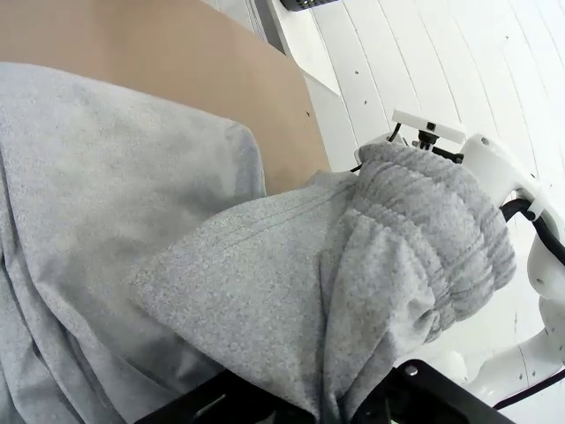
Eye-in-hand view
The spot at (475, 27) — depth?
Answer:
128cm
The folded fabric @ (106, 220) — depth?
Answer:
19cm
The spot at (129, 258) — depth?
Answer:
20cm
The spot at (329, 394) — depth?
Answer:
8cm
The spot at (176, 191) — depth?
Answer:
26cm
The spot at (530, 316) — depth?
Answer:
146cm
